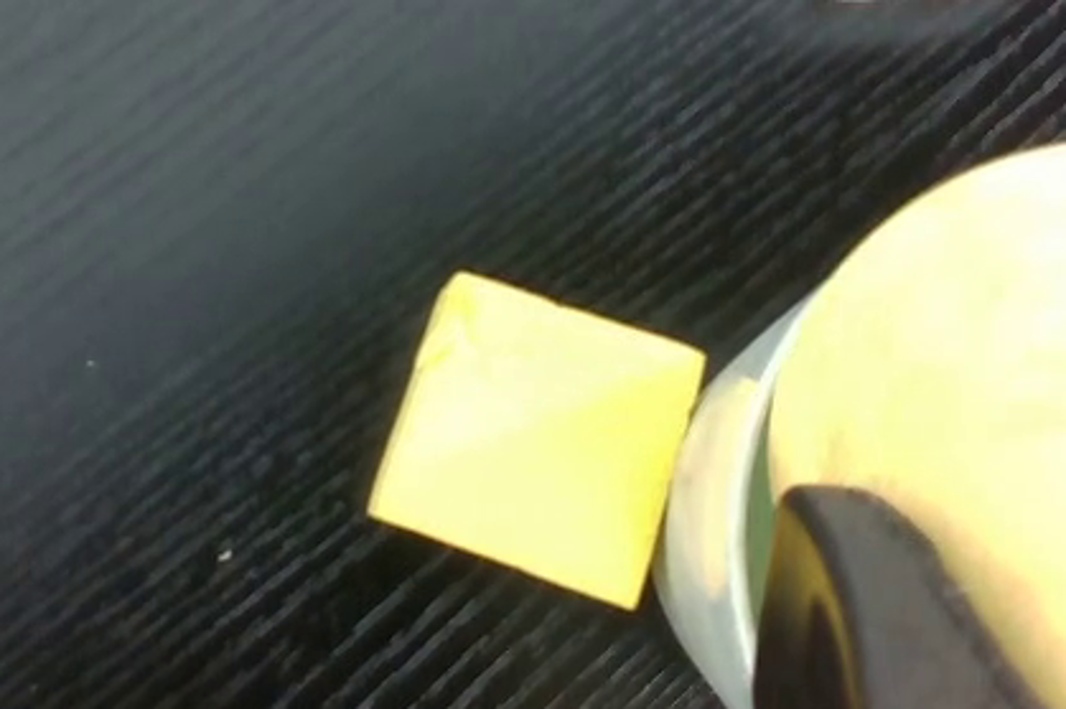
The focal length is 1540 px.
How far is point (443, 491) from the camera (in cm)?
20.9
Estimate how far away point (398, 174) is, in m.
0.270
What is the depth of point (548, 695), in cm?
24.9
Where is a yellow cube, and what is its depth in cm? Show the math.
Position in the image: (543, 420)
Opposite edges: (500, 561), (583, 312)
Size in the image = √((583 − 500)² + (561 − 312)²) = 262 px
Actual size ≈ 3.6 cm
Distance = focal length × actual size ÷ size in the image = 1540 × 3.6 ÷ 262 = 21.2 cm
